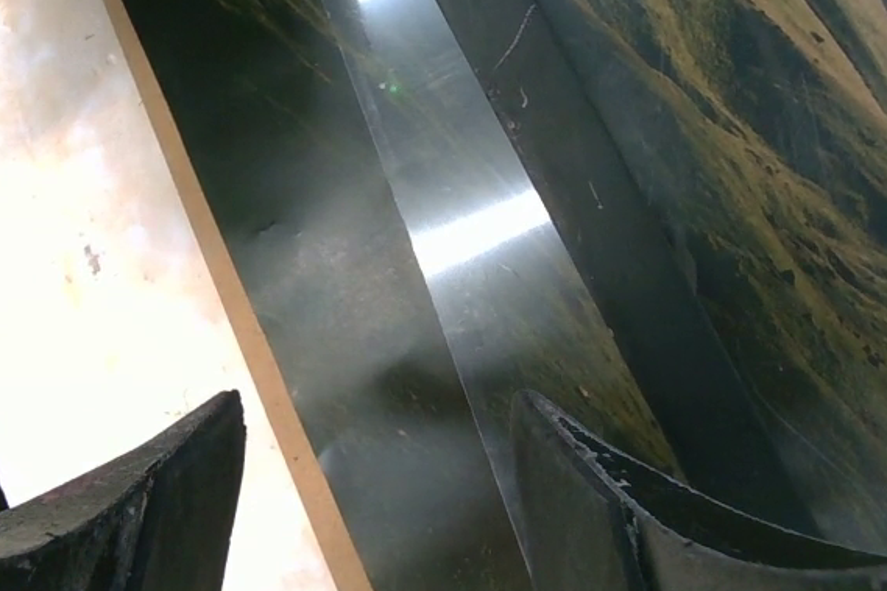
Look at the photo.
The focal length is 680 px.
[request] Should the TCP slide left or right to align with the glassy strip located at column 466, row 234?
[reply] right
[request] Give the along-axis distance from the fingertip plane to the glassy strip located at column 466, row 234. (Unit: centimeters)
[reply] 3.9
